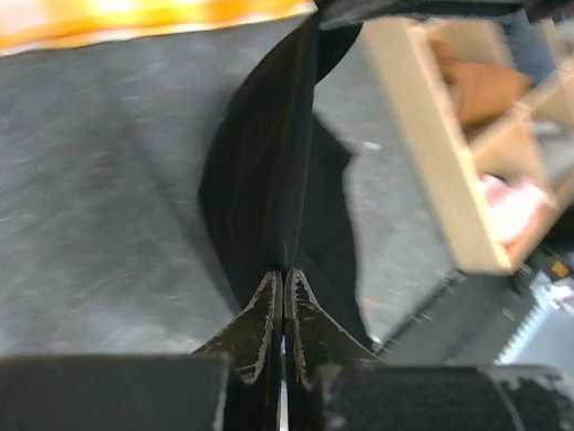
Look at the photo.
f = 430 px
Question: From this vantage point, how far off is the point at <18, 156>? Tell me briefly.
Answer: Around 23 cm.

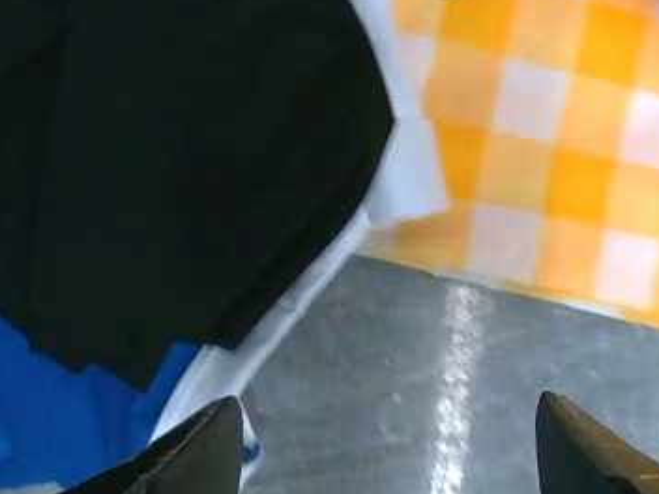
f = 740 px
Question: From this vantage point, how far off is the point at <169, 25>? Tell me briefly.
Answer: Around 20 cm.

